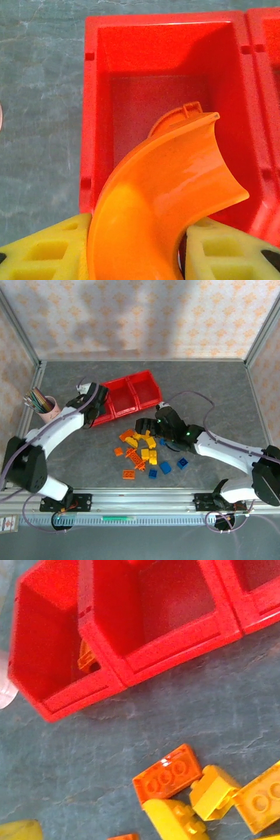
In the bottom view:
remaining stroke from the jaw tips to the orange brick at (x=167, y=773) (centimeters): 13.9
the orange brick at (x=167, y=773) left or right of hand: left
